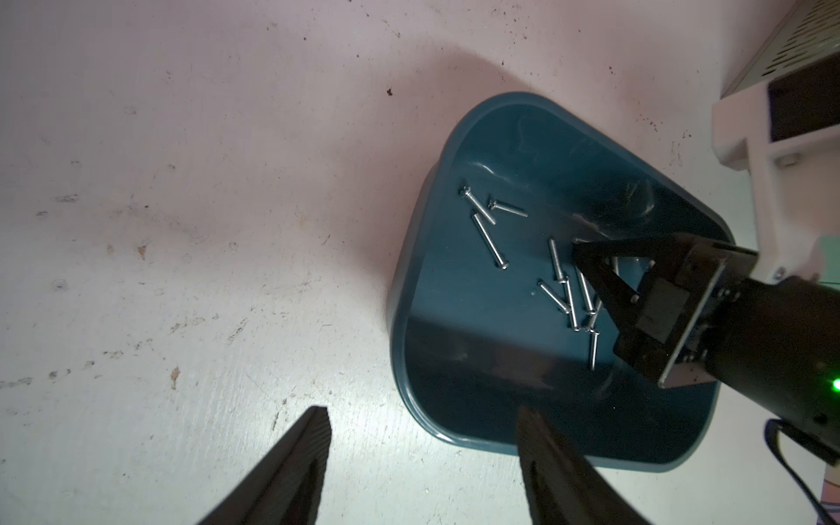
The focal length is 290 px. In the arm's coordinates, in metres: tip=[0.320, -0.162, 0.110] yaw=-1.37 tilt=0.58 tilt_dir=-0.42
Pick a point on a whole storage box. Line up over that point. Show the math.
Whole storage box: pixel (399, 318)
Spot straight below the gripper: (393, 383)
Offset right in the picture ≈ 0.003 m
Offset up in the picture ≈ 0.026 m
Picture right, in the arm's axes = (cos(yaw), sin(yaw)) = (cos(-1.37), sin(-1.37)) = (0.199, -0.980)
Picture up, in the arm's axes = (-sin(yaw), cos(yaw)) = (0.980, 0.199)
Move = offset right × picture right + offset up × picture up = 0.003 × (0.199, -0.980) + 0.026 × (0.980, 0.199) = (0.026, 0.002) m
New position = tip + move = (0.320, -0.162) + (0.026, 0.002) = (0.346, -0.160) m
Distance to move = √(0.026² + 0.002²) = 0.026 m
Lined up before moving (within 0.02 m)? 0.026 ≥ 0.02, so no
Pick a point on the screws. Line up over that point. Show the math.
Screws: pixel (487, 237)
Spot straight below the gripper: (393, 383)
Offset right in the picture ≈ 0.084 m
Offset up in the picture ≈ 0.062 m
Picture right, in the arm's axes = (cos(yaw), sin(yaw)) = (cos(-1.37), sin(-1.37)) = (0.199, -0.980)
Picture up, in the arm's axes = (-sin(yaw), cos(yaw)) = (0.980, 0.199)
Move = offset right × picture right + offset up × picture up = 0.084 × (0.199, -0.980) + 0.062 × (0.980, 0.199) = (0.077, -0.070) m
New position = tip + move = (0.320, -0.162) + (0.077, -0.070) = (0.397, -0.232) m
Distance to move = √(0.077² + (-0.070)²) = 0.104 m
Lined up before moving (within 0.02 m)? 0.104 ≥ 0.02, so no
